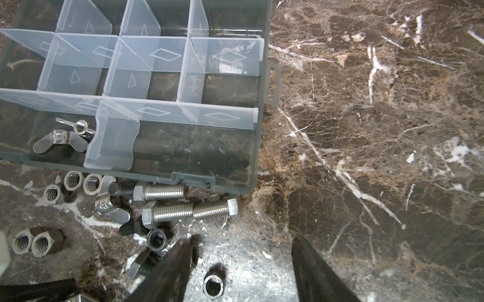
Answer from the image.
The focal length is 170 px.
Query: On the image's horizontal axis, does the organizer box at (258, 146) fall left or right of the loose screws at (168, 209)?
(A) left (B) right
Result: (B)
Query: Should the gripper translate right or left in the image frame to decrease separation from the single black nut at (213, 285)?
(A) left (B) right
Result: (A)
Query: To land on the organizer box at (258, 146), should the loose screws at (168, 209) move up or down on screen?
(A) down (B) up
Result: (B)
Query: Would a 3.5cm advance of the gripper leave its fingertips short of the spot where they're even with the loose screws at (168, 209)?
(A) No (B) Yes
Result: (B)
